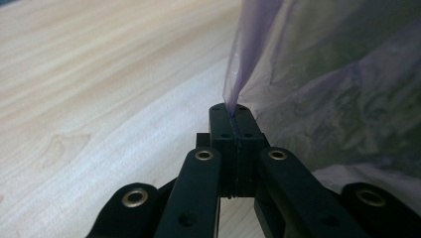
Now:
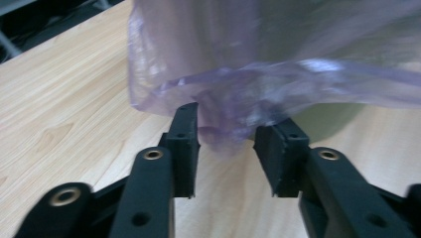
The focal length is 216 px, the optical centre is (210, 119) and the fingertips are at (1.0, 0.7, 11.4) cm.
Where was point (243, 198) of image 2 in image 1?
out of view
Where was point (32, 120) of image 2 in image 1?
[38, 115]
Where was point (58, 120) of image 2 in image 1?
[71, 124]
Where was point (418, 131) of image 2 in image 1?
out of view
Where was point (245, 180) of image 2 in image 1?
out of view
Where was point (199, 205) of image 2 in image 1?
out of view
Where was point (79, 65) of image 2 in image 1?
[103, 42]
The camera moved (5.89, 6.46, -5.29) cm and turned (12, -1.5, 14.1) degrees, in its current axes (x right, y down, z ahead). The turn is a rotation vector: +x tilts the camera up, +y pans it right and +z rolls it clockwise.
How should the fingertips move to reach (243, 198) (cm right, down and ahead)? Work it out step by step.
Same point in image 1: out of view, so can't triangulate
Depth ≈ 15.8 cm
Right of the camera = (x - centre x) × depth / focal length = (243 - 210) × 15.8 / 216 = 2.4 cm
Down from the camera = (y - centre y) × depth / focal length = (198 - 119) × 15.8 / 216 = 5.8 cm
From the fingertips = (right, down, depth) - fingertips = (2.4, 5.8, 15.8) - (1.0, 0.7, 11.4) = (1.4, 5.1, 4.4) cm
Is that point where the fingertips would close? no
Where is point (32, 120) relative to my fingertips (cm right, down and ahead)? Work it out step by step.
Same point in image 1: (38, 115)
Lens distortion: small
Without the rotation = (38, 115) rotated by (-12, 1.5, -14.1) degrees = (50, 203)
Parallax in y = 203 - 120 = 83 px
Pixels from centre = 203 - 119 = 84 px
Depth = (focal length × move down - pixels from centre × move ahead) / parallax = (216 × 6.46 - 84 × (-5.29)) / 83 = (1395.36 - (-444.36)) / 83 = 1839.72 / 83 = 22.2 cm
Right of the camera ≈ -18.5 cm
Down from the camera ≈ 0.1 cm
From the fingertips = (right, down, depth) - fingertips = (-18.5, 0.1, 22.2) - (1.0, 0.7, 11.4) = (-19.5, -0.6, 10.8) cm
Is that point where the fingertips would close? no
